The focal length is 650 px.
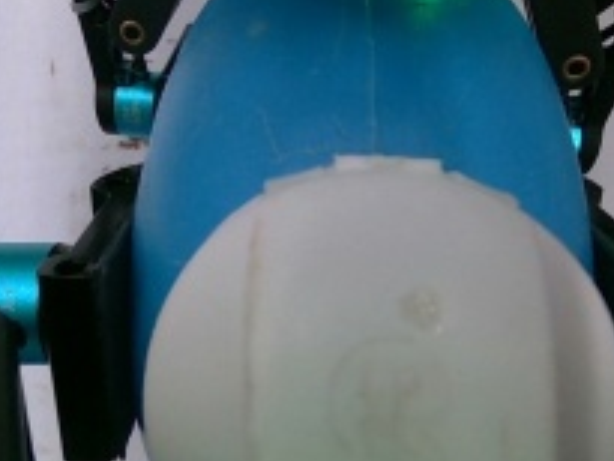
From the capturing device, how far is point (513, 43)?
0.085 meters

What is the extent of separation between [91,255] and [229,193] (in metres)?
0.021

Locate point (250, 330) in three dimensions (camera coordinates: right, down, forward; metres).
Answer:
(-0.005, 0.009, 0.058)

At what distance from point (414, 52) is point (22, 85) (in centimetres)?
23.3

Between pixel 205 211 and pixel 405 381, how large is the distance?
0.108 ft

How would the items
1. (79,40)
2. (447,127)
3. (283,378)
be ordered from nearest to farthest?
(283,378) < (447,127) < (79,40)

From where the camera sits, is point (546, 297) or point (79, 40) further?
point (79, 40)

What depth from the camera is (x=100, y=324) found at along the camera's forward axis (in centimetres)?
8.0

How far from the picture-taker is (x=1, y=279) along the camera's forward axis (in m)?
0.085

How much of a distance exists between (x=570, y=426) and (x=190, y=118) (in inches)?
2.14

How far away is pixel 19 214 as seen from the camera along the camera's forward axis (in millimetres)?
271

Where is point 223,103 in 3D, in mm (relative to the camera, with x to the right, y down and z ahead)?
(-10, -16, 79)

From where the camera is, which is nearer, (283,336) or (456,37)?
(283,336)

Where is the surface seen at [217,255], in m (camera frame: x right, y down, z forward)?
(-0.009, 0.002, 0.064)

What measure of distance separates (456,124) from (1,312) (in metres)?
0.058

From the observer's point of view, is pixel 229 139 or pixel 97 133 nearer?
pixel 229 139

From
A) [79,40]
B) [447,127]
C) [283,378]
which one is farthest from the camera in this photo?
[79,40]

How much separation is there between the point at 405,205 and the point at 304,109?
0.019 meters

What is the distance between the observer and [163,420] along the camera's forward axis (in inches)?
2.48

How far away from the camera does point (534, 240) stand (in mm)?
65

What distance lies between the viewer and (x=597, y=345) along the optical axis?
0.063 meters

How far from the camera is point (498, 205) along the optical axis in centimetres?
6.7

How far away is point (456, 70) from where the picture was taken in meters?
0.079
